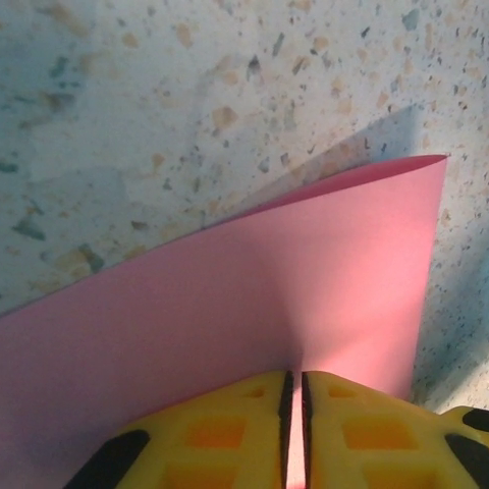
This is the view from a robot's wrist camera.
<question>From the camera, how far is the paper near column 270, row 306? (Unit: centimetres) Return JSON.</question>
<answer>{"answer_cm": 7.7}</answer>
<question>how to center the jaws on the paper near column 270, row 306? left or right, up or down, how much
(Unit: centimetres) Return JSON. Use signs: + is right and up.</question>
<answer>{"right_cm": -0.5, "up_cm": 2.7}</answer>
